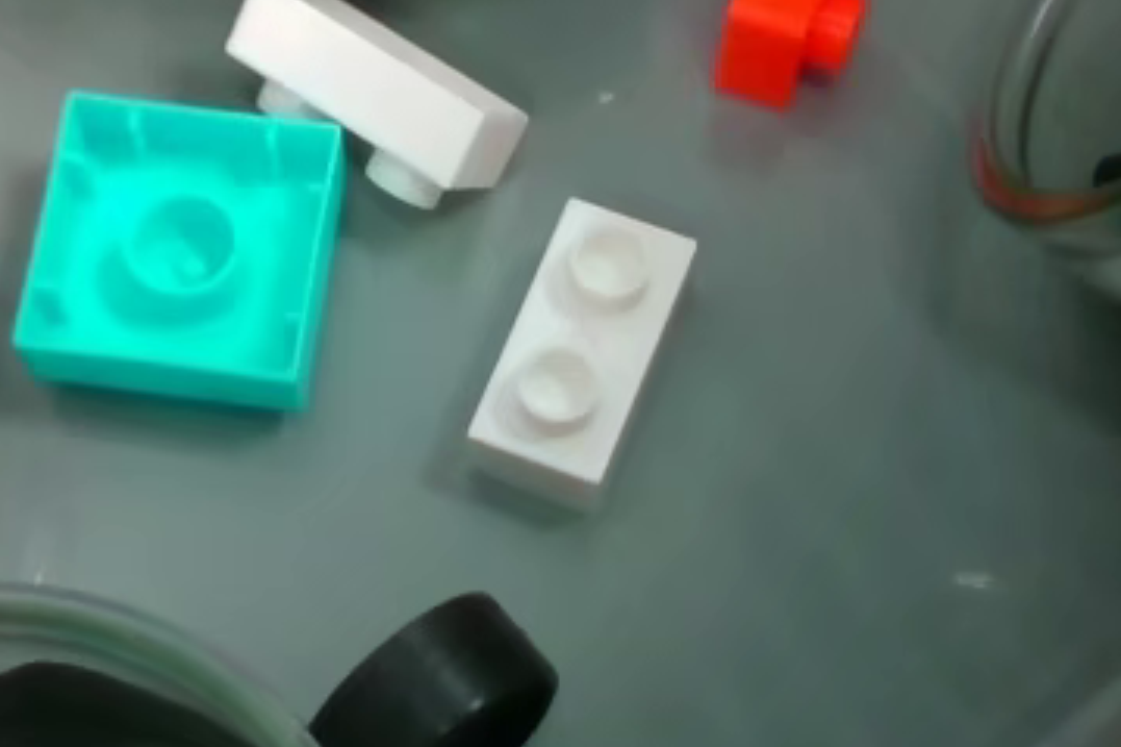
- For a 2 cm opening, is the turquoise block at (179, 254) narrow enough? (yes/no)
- no
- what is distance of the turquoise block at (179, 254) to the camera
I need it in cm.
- 21.4 cm
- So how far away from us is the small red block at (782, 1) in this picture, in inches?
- 8.4 in
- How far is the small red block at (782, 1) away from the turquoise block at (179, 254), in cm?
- 7.3 cm
